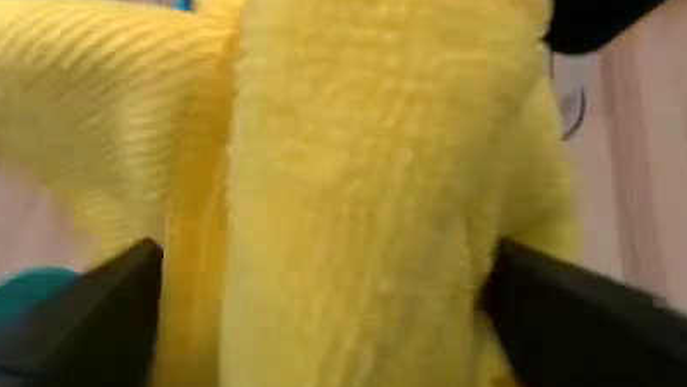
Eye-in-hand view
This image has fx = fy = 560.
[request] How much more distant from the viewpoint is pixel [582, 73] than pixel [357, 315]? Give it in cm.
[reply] 36.3 centimetres.
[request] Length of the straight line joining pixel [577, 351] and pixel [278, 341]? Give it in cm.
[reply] 4.2 centimetres.
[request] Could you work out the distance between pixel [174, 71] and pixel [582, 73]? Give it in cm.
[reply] 41.1 centimetres.
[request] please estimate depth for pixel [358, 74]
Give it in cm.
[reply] 7.6 centimetres.
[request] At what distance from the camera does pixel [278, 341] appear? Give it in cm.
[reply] 7.7 centimetres.
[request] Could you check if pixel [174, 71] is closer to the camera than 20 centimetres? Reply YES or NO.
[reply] YES.
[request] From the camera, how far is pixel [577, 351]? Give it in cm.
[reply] 8.3 centimetres.
